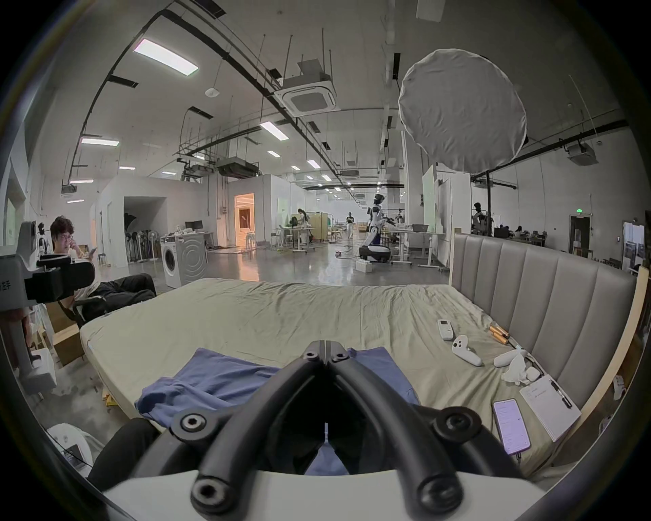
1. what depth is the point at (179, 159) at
~5.00 m.
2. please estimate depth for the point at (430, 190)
~3.65 m.
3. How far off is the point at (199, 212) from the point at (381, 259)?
~7.48 m.
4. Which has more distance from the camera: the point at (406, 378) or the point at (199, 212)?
The point at (199, 212).
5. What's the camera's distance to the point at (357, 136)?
~7.12 m.
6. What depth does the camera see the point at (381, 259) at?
~4.11 m.
